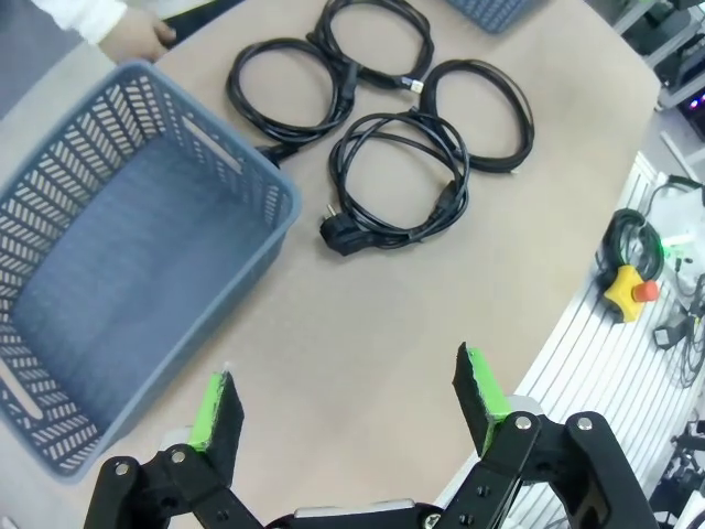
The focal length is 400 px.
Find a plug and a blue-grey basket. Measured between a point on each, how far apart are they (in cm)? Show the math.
Plug: pixel (342, 234), depth ≈ 38.9 cm
Blue-grey basket: pixel (145, 217), depth ≈ 38.2 cm
Gap in the image plane ≈ 20.9 cm
Depth gap = 38.9 - 38.2 = 0.7 cm
Distance = √(gap in the image plane² + depth gap²) = √(20.9² + 0.7²) = 20.9 cm
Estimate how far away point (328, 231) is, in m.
0.390
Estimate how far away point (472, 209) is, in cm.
45.6
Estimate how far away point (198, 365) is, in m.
0.370
